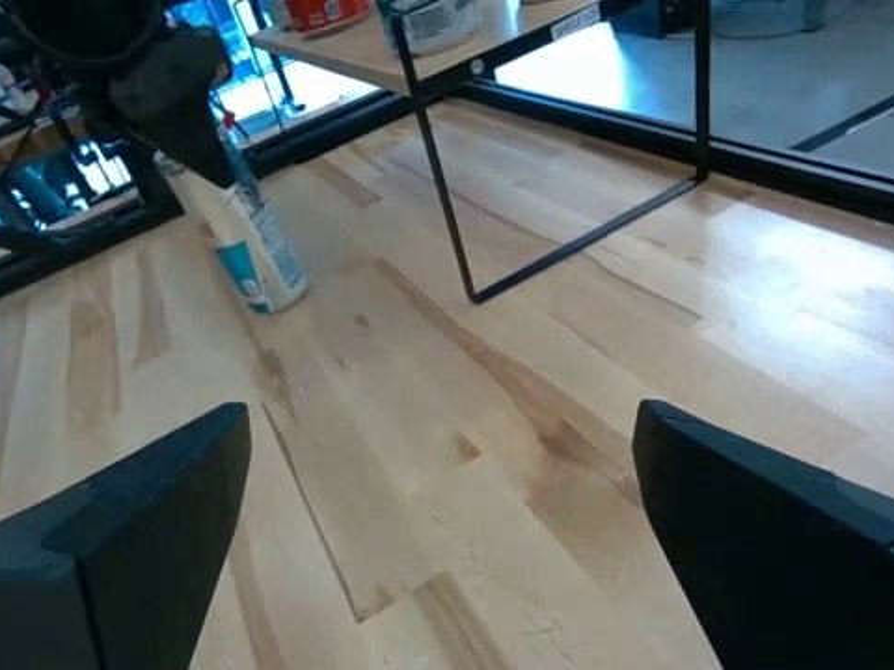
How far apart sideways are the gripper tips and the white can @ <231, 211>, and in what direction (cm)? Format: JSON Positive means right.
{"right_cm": -12.1}
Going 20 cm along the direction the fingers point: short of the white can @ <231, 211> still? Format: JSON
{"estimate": true}
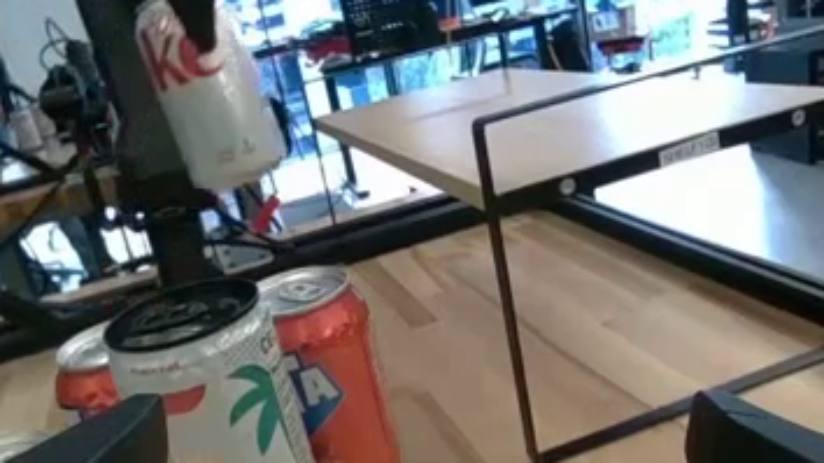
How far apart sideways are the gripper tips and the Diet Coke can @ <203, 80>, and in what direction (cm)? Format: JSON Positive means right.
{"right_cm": -11.3}
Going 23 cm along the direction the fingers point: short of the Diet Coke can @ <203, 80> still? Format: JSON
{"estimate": true}
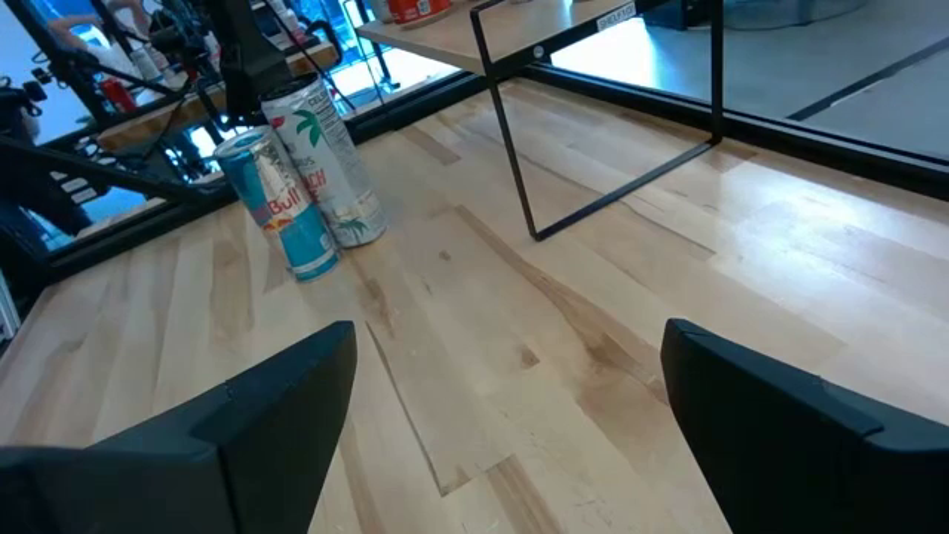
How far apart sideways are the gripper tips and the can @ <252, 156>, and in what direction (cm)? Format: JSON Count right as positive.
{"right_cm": -18.9}
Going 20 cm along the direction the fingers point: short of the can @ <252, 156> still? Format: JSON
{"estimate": true}
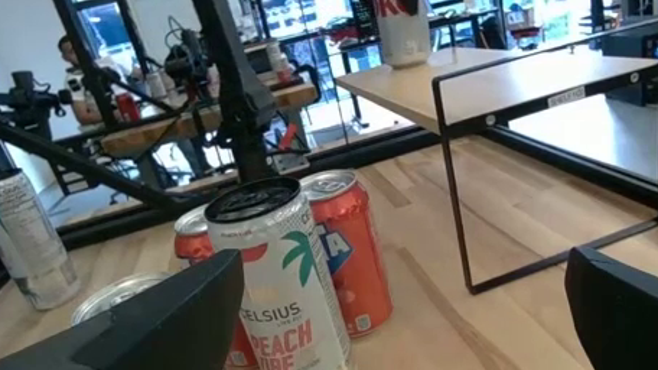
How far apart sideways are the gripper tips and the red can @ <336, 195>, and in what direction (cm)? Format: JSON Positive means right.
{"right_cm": -3.3}
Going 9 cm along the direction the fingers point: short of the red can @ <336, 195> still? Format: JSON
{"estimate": true}
